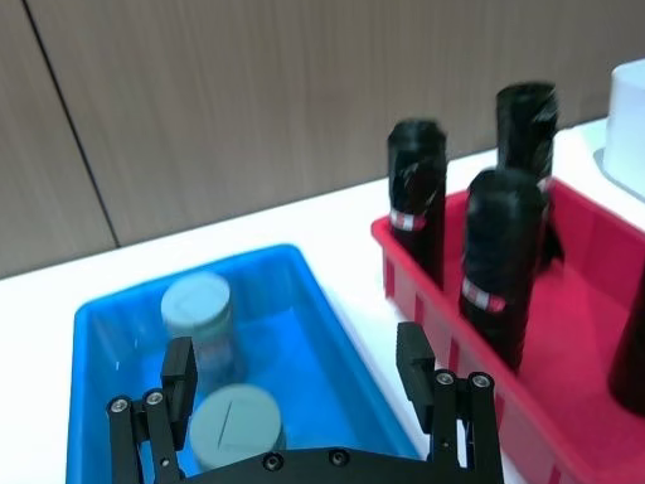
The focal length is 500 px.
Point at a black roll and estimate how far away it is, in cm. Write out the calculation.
Pixel: (417, 140)
Edges: (391, 204), (444, 204)
Size in the image = 444 - 391 = 53 px
Physical size: about 3.8 cm
Distance = focal length * physical size / size in the image = 500 * 3.8 / 53 = 35.8 cm
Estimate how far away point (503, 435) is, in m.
0.30
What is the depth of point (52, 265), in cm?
52.5
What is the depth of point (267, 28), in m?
0.47
